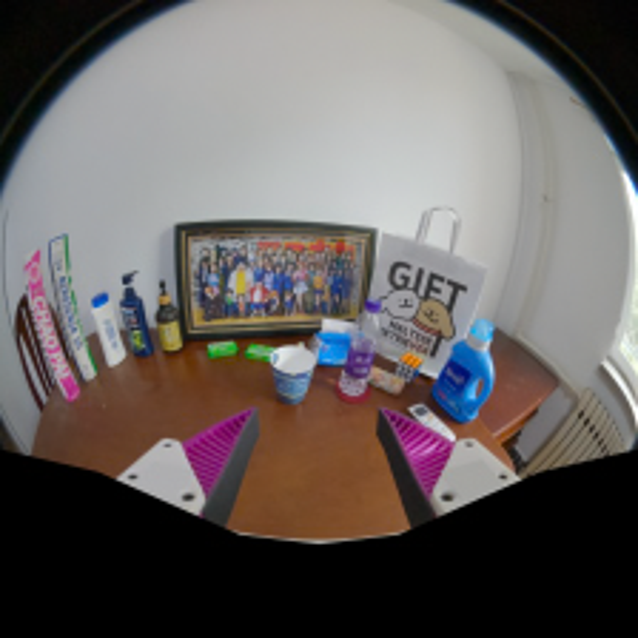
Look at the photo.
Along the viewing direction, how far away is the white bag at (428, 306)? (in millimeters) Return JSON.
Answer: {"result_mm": 599}
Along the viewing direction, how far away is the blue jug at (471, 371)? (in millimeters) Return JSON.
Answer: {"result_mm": 468}
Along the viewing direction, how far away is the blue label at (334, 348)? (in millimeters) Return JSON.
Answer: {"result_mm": 655}
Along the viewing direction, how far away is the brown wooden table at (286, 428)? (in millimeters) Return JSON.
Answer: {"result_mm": 458}
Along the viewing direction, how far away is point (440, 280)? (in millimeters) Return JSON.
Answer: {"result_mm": 562}
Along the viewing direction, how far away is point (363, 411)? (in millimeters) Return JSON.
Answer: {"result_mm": 521}
